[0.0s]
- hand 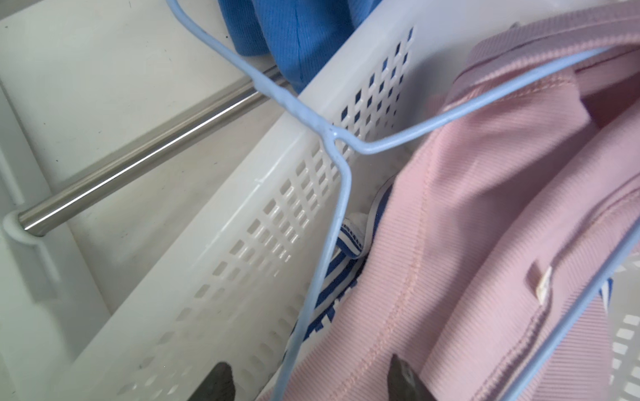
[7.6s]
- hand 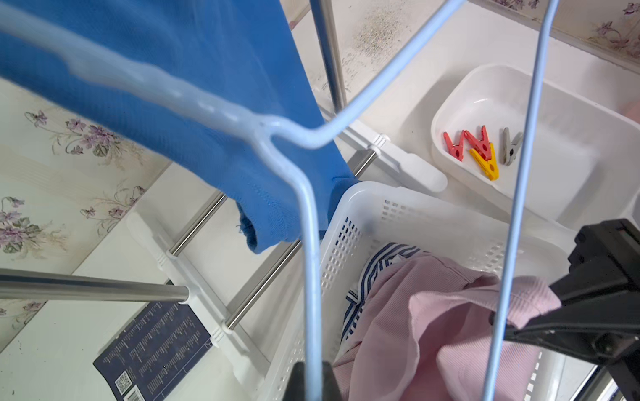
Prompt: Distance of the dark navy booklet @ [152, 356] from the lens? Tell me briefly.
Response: 448 mm.

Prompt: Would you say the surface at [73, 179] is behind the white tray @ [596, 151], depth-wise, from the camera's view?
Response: Yes.

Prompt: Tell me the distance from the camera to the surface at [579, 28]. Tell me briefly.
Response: 531 mm, roughly.

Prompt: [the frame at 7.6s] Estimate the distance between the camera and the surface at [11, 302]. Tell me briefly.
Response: Its depth is about 507 mm.

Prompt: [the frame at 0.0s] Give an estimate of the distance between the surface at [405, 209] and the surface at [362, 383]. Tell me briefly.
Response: ~73 mm

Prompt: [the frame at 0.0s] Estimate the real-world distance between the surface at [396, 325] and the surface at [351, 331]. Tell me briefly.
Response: It's about 20 mm.

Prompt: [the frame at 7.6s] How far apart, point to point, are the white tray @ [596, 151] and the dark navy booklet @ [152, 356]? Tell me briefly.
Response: roughly 730 mm

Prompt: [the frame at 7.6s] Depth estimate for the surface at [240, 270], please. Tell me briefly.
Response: I'd estimate 472 mm.

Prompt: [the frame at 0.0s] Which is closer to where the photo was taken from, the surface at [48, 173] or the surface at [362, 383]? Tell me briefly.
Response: The surface at [362, 383] sits closer.

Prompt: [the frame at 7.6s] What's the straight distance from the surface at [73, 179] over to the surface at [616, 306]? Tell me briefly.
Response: My estimate is 693 mm.

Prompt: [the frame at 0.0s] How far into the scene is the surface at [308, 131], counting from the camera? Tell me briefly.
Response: I'd say 114 mm.

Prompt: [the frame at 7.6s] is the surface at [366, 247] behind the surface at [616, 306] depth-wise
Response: Yes.

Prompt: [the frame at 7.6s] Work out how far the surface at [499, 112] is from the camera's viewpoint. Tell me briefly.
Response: That's 462 mm.

